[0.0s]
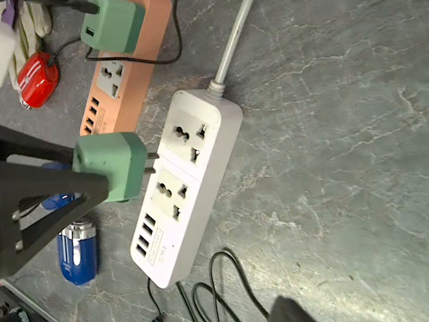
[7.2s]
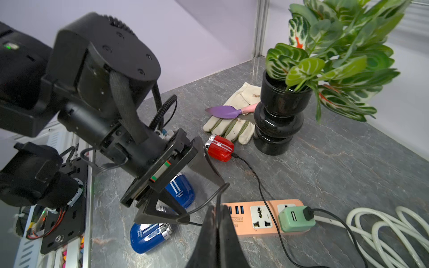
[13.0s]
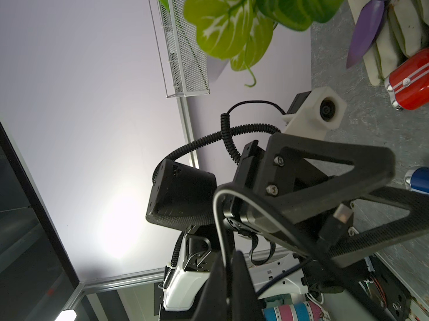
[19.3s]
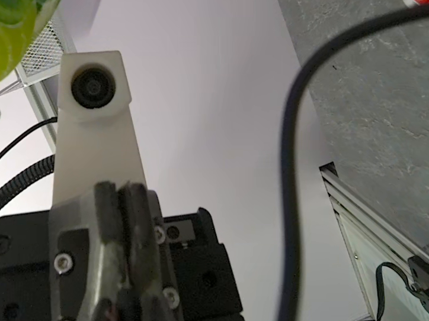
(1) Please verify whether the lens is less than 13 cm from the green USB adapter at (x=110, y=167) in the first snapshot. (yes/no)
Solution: No.
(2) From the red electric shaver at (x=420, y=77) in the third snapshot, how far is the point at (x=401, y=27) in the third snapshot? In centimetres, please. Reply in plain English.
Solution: The direct distance between the red electric shaver at (x=420, y=77) in the third snapshot and the point at (x=401, y=27) in the third snapshot works out to 8.4 cm.
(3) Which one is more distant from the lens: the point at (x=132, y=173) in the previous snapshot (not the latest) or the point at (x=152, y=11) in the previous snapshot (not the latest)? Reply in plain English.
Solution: In terms of distance to the camera, between the point at (x=132, y=173) in the previous snapshot (not the latest) and the point at (x=152, y=11) in the previous snapshot (not the latest) the larger belongs to the point at (x=132, y=173) in the previous snapshot (not the latest).
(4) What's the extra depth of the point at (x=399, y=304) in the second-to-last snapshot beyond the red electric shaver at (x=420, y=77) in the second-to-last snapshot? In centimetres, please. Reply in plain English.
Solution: The point at (x=399, y=304) in the second-to-last snapshot is farther from the camera than the red electric shaver at (x=420, y=77) in the second-to-last snapshot by 12.6 cm.
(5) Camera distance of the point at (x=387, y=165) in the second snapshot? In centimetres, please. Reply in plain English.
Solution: Seen from the camera, the point at (x=387, y=165) in the second snapshot lies at a depth of 33.7 cm.
